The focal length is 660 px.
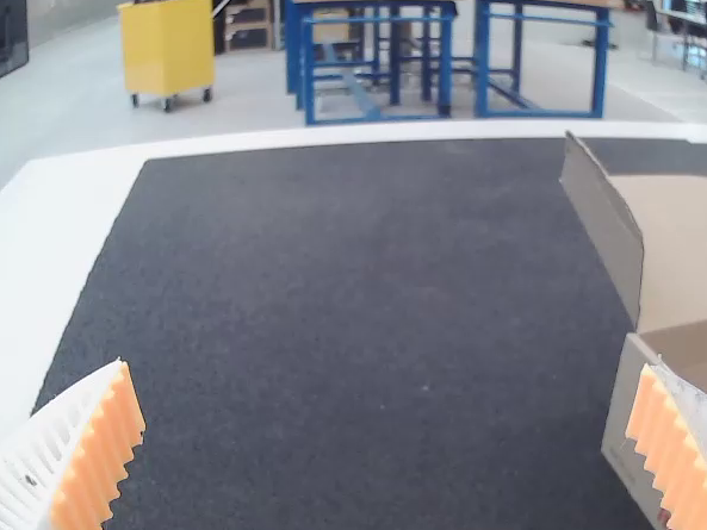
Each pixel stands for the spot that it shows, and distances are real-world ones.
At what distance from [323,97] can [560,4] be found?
1.751 metres

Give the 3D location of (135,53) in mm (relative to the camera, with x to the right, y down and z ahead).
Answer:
(-1604, -1536, 4288)

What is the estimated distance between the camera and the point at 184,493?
0.353 m

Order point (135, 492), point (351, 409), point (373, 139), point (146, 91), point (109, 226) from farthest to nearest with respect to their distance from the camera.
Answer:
1. point (146, 91)
2. point (373, 139)
3. point (109, 226)
4. point (351, 409)
5. point (135, 492)

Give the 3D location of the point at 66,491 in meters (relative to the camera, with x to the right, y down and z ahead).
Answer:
(-0.048, 0.037, 0.091)

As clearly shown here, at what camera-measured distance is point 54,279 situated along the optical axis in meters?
0.611

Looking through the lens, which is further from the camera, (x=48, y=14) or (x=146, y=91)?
(x=48, y=14)

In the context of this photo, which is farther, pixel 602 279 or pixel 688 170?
pixel 688 170

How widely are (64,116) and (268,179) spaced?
4.266 meters

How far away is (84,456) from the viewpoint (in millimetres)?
100

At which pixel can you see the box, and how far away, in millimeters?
(677,331), 337 millimeters

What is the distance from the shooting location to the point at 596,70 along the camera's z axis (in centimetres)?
323.9

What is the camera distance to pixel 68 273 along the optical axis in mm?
622

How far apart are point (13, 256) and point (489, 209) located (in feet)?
1.841

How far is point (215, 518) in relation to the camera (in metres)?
0.337

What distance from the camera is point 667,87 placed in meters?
5.166

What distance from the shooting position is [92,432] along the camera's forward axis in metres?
0.105

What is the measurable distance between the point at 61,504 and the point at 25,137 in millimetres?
4600
